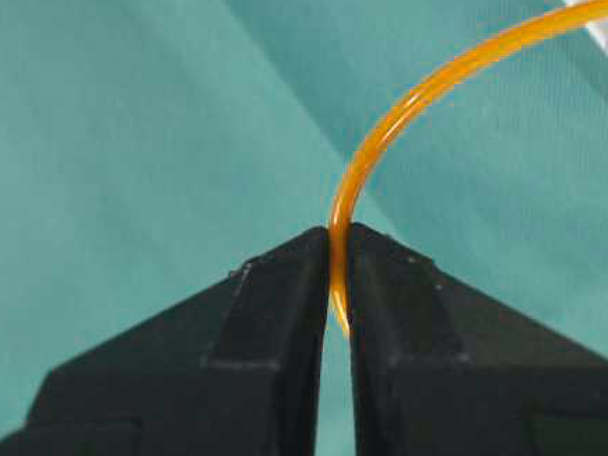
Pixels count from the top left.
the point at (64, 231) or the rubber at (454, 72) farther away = point at (64, 231)
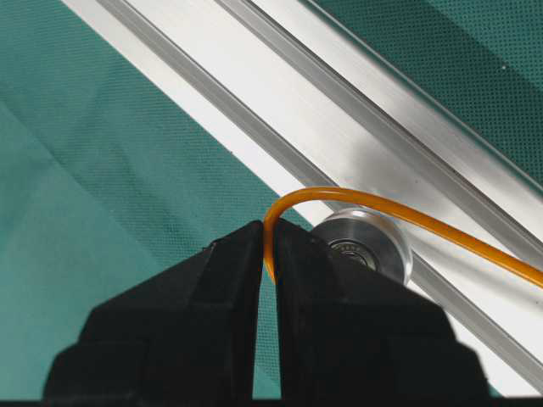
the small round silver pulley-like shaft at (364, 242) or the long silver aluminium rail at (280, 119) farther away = long silver aluminium rail
